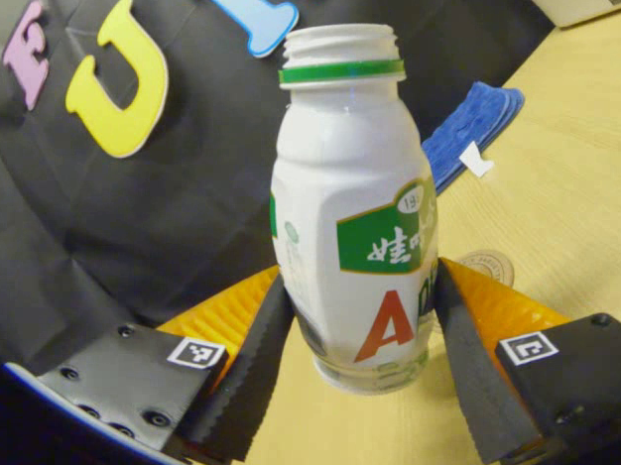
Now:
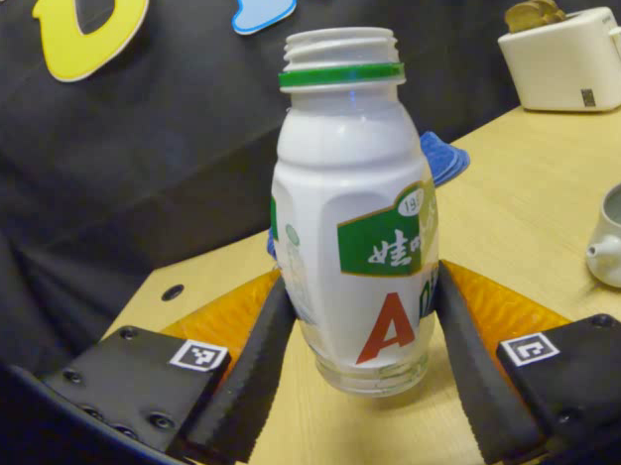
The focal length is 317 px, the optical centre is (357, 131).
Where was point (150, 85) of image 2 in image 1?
[203, 130]
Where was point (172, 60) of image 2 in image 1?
[213, 102]
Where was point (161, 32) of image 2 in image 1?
[189, 83]
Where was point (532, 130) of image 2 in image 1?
[574, 45]
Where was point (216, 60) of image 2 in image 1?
[252, 91]
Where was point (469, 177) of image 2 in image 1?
[528, 114]
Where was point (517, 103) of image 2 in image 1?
[551, 25]
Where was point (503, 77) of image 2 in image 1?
[526, 5]
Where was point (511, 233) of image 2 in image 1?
[586, 160]
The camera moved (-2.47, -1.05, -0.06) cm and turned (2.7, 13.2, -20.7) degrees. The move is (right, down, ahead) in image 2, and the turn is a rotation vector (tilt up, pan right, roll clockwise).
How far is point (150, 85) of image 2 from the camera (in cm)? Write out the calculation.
Same point in image 1: (203, 130)
Lens distortion: too large to triangulate
Estimated depth ~ 51.4 cm
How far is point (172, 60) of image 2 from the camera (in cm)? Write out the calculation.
Same point in image 1: (213, 102)
Lens distortion: too large to triangulate
Estimated depth ~ 51.4 cm
